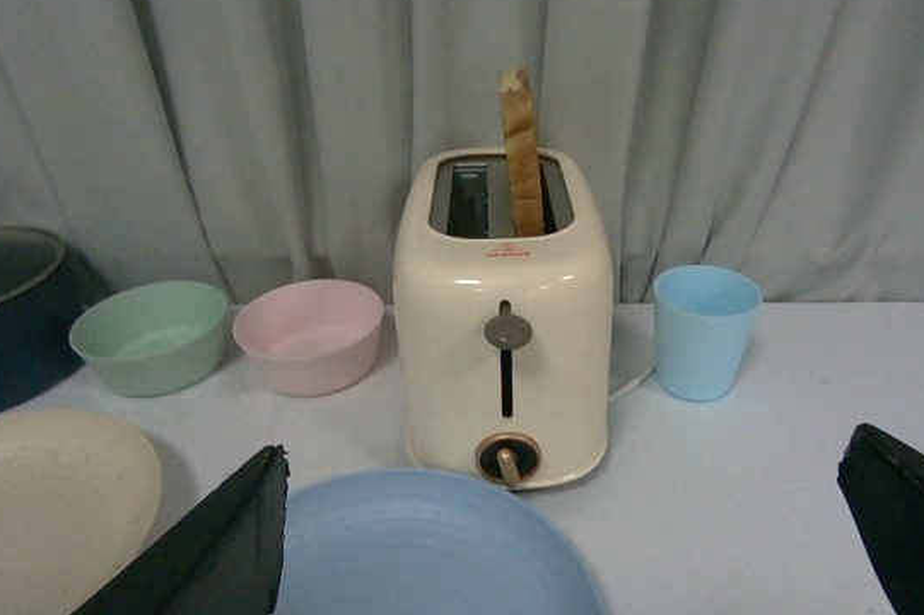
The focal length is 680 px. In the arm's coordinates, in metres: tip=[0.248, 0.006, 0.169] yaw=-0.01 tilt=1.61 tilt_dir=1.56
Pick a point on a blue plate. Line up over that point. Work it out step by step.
Blue plate: pixel (431, 586)
Where the gripper would land: below the image
Gap right in the image: about -0.044 m
Gap up in the image: about 0.175 m
Image right, in the arm's axes = (cos(yaw), sin(yaw)) = (cos(-0.01), sin(-0.01)) = (1.000, -0.010)
Image up, in the arm's axes = (-sin(yaw), cos(yaw)) = (0.010, 1.000)
Move = gap right * image right + gap up * image up = -0.044 * (1.000, -0.010) + 0.175 * (0.010, 1.000) = (-0.042, 0.175) m
Goal = tip + move = (0.248, 0.006) + (-0.042, 0.175) = (0.206, 0.181) m
Distance to move = sqrt((-0.042)^2 + 0.175^2) = 0.180 m
Already lined up (within 0.02 m)? 0.180 >= 0.02, so no
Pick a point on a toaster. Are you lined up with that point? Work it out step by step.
Toaster: pixel (502, 315)
Where the gripper would land: below the image
Gap right in the image: about -0.002 m
Gap up in the image: about 0.225 m
Image right, in the arm's axes = (cos(yaw), sin(yaw)) = (cos(-0.01), sin(-0.01)) = (1.000, -0.010)
Image up, in the arm's axes = (-sin(yaw), cos(yaw)) = (0.010, 1.000)
Move = gap right * image right + gap up * image up = -0.002 * (1.000, -0.010) + 0.225 * (0.010, 1.000) = (0.000, 0.225) m
Goal = tip + move = (0.248, 0.006) + (0.000, 0.225) = (0.248, 0.231) m
Distance to move = sqrt(0.000^2 + 0.225^2) = 0.225 m
Lined up (within 0.02 m)? 0.225 >= 0.02, so no
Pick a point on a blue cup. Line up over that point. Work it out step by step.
Blue cup: pixel (711, 356)
Where the gripper would land: below the image
Gap right in the image: about 0.145 m
Gap up in the image: about 0.326 m
Image right, in the arm's axes = (cos(yaw), sin(yaw)) = (cos(-0.01), sin(-0.01)) = (1.000, -0.010)
Image up, in the arm's axes = (-sin(yaw), cos(yaw)) = (0.010, 1.000)
Move = gap right * image right + gap up * image up = 0.145 * (1.000, -0.010) + 0.326 * (0.010, 1.000) = (0.148, 0.325) m
Goal = tip + move = (0.248, 0.006) + (0.148, 0.325) = (0.396, 0.331) m
Distance to move = sqrt(0.148^2 + 0.325^2) = 0.357 m
Already lined up (within 0.02 m)? 0.357 >= 0.02, so no
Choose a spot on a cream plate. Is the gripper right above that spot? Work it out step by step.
Cream plate: pixel (46, 494)
Where the gripper would land: below the image
Gap right in the image: about -0.294 m
Gap up in the image: about 0.241 m
Image right, in the arm's axes = (cos(yaw), sin(yaw)) = (cos(-0.01), sin(-0.01)) = (1.000, -0.010)
Image up, in the arm's axes = (-sin(yaw), cos(yaw)) = (0.010, 1.000)
Move = gap right * image right + gap up * image up = -0.294 * (1.000, -0.010) + 0.241 * (0.010, 1.000) = (-0.292, 0.244) m
Goal = tip + move = (0.248, 0.006) + (-0.292, 0.244) = (-0.044, 0.250) m
Distance to move = sqrt((-0.292)^2 + 0.244^2) = 0.381 m
Lined up (within 0.02 m)? 0.381 >= 0.02, so no
